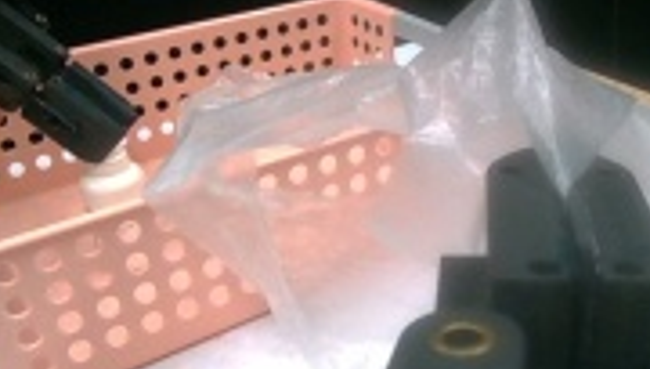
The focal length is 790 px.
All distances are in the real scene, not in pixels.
Operator: Give an estimate of the distance between the spot at <34, 153> and the spot at <633, 226>. No need to be exact.
Robot: Roughly 46 centimetres.
Operator: The spot at <633, 226>: less than 20 centimetres from camera? Write 1 for yes and 0 for no.
Robot: 1
Operator: Which is nearer to the camera, would you say: the spot at <34, 153> or the spot at <510, 327>?
Robot: The spot at <510, 327> is closer to the camera.
